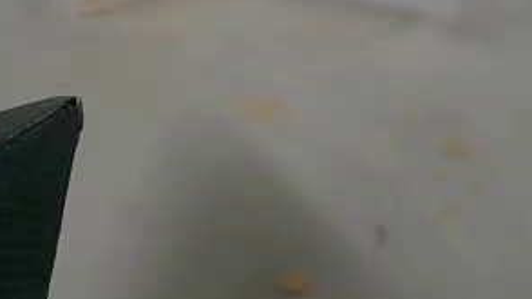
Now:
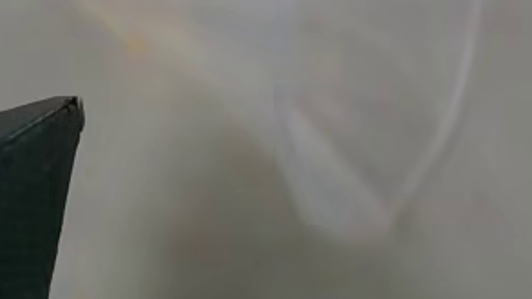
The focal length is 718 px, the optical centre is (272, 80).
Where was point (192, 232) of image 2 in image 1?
[195, 90]
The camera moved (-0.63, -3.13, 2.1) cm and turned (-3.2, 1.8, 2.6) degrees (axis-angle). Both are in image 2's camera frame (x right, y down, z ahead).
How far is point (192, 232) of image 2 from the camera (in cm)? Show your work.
Same point in image 1: (195, 90)
Lens distortion: small
Without the rotation = (195, 90) rotated by (3.2, -1.8, -2.6) degrees = (172, 54)
Disparity in y = 54 - 232 = -178 px
Pixels from centre = 54 - 80 = -26 px
Depth = (focal length * move down - pixels from centre * move ahead) / disparity = (718 * (-3.13) - (-26) * 2.1) / (-178) = (-2247.34 - (-54.6)) / (-178) = -2192.74 / (-178) = 12.3 cm
